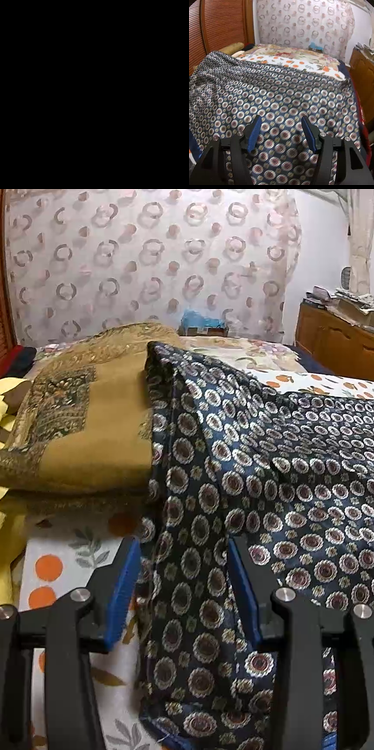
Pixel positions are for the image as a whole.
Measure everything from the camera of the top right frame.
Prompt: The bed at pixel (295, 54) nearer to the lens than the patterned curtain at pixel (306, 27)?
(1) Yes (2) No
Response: 1

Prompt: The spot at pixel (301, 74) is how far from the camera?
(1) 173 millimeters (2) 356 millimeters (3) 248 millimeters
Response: 3

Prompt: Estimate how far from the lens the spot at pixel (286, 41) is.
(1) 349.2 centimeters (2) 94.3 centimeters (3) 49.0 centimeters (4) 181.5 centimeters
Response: 4

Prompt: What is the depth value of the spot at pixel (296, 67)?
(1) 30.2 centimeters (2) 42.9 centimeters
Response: 1

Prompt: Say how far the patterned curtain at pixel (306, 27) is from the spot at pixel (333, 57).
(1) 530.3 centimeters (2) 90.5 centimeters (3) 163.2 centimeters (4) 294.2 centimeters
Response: 2

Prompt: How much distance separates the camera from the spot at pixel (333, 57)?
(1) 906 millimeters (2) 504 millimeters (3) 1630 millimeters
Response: 3

